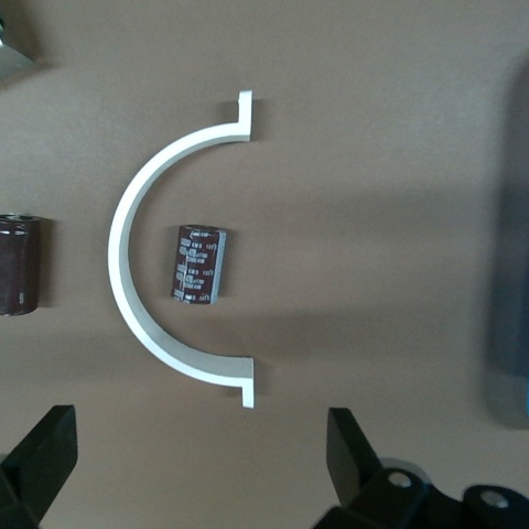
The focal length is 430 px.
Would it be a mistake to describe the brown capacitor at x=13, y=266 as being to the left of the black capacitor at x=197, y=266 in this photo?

No.

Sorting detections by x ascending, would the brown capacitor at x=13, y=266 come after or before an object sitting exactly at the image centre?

Before.

